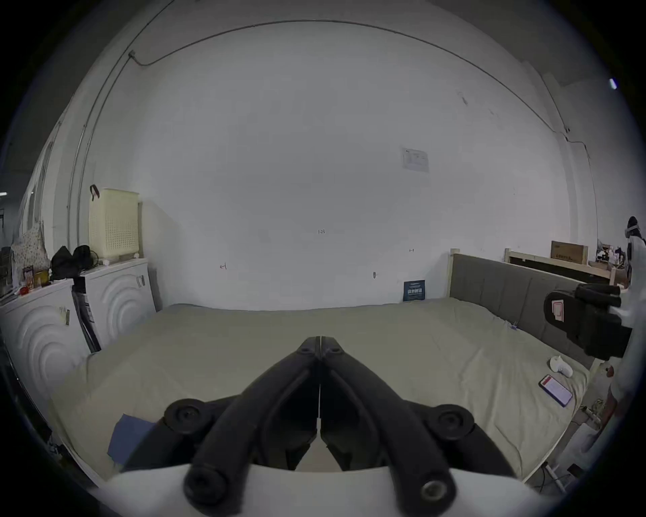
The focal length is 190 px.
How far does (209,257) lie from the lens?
1.11m

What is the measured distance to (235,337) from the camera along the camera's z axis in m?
0.75

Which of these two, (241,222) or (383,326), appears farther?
(241,222)

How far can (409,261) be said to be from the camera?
1.21 meters

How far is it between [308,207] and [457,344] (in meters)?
1.05

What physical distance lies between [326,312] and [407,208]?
2.772 feet

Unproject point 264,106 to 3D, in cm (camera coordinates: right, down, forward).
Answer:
(-39.9, -104.0, 99.2)

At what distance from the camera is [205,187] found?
3.425 ft

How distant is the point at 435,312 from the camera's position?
924mm

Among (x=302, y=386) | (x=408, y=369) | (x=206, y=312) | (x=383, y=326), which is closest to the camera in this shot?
(x=302, y=386)

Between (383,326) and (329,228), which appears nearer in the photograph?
(383,326)

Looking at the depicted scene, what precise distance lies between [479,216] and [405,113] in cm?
100.8

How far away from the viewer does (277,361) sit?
60.9 cm

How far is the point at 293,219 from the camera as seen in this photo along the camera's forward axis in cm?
111.8

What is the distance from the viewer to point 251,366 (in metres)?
0.57

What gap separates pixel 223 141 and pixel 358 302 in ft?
4.63

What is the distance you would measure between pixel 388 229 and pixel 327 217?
393mm

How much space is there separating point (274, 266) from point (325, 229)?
1.264 feet

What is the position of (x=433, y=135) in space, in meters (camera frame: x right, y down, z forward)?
(0.835, -0.942, 1.100)

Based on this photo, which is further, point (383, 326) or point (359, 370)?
point (383, 326)

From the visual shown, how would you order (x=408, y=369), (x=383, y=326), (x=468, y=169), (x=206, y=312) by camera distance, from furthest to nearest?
(x=468, y=169)
(x=206, y=312)
(x=383, y=326)
(x=408, y=369)

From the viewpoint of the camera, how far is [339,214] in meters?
1.13

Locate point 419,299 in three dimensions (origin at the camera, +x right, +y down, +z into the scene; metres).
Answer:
(0.679, 0.288, 1.233)
